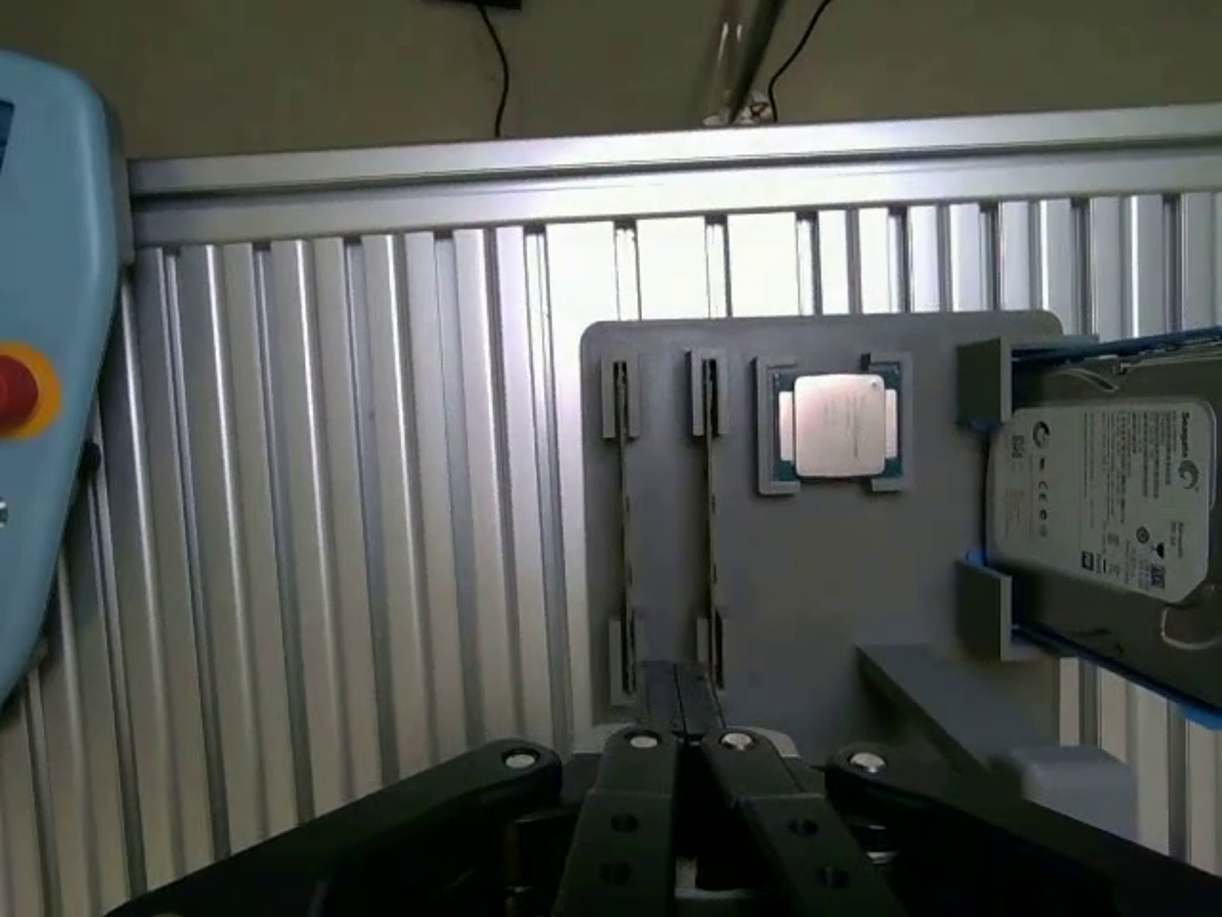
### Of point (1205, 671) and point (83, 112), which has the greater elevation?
point (1205, 671)

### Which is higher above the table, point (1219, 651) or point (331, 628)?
point (1219, 651)

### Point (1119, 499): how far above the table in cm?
9.7

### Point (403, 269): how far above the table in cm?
0.0

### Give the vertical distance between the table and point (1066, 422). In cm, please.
6.9

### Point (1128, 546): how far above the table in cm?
10.1

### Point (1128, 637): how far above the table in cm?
10.0

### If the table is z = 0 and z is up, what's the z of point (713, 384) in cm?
2.7

